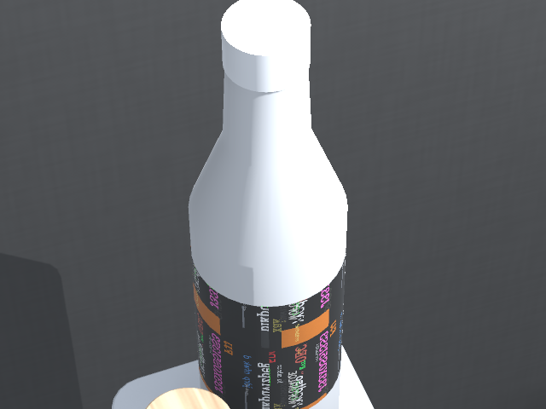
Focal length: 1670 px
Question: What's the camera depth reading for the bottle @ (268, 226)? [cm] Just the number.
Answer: 59.9

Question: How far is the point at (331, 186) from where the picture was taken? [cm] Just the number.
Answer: 61.2

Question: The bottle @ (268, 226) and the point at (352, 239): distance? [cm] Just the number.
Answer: 22.9

